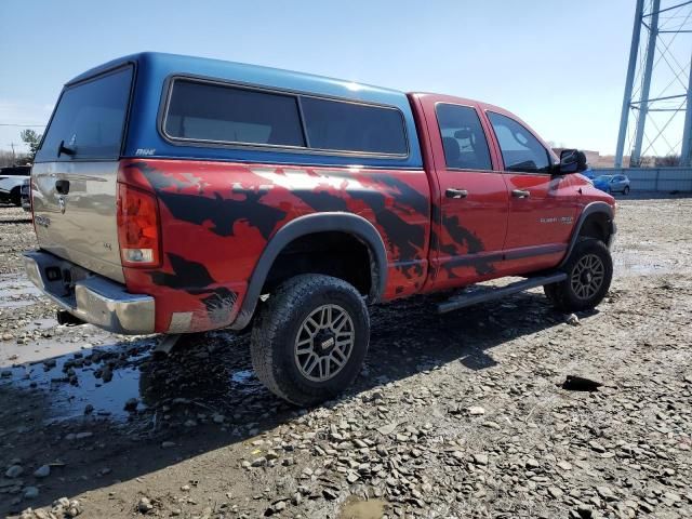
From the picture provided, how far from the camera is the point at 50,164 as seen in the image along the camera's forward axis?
3270 millimetres

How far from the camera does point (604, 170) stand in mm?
40781

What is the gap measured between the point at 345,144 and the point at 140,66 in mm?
1382

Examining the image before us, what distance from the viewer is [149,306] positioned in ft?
8.10

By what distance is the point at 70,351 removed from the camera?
416 cm

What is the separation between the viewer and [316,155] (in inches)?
124

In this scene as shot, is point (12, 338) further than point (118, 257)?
Yes

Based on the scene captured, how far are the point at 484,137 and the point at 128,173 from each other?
311cm

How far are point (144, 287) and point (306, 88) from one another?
5.46 feet

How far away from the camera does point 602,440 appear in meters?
2.78

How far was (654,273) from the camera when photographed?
7406 millimetres

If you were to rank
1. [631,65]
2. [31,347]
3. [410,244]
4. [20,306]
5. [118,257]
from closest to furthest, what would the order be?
[118,257]
[410,244]
[31,347]
[20,306]
[631,65]

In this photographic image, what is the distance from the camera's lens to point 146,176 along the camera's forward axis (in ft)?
7.93

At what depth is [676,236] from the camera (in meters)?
11.7

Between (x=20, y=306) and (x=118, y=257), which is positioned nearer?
(x=118, y=257)

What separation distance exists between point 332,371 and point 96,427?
4.91ft

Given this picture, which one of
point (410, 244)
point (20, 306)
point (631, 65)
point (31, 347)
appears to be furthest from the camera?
point (631, 65)

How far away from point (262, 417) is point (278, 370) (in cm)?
38

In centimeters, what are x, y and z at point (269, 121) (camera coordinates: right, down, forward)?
(-48, -87, 303)

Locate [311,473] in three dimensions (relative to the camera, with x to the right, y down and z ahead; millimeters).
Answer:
(-177, 1110, 2482)

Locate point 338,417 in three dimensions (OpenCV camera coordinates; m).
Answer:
(-0.04, 1.01, 3.04)

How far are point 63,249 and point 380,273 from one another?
2.16m

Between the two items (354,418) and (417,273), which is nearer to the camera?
(354,418)
